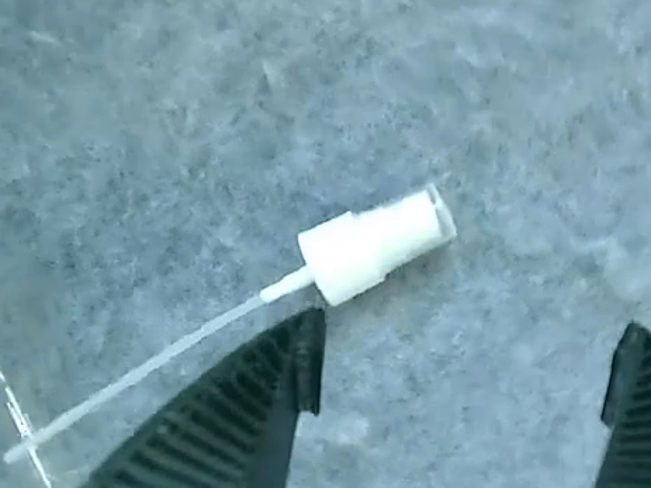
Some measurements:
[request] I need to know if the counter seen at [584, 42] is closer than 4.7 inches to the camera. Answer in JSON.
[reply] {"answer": false}
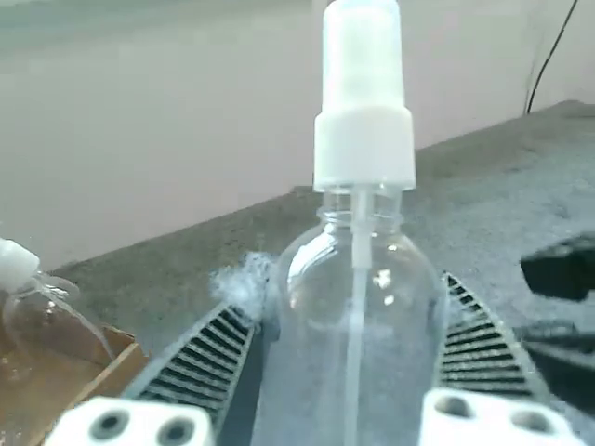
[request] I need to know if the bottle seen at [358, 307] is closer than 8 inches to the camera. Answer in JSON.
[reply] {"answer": true}
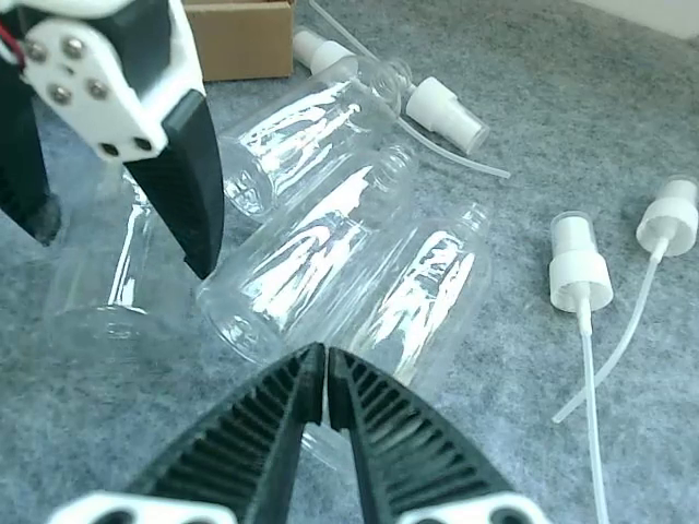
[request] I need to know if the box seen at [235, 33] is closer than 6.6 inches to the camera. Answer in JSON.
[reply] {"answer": false}
